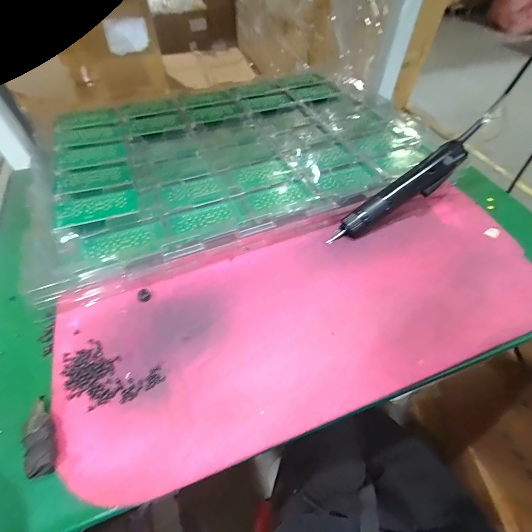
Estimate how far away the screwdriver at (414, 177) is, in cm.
41.8
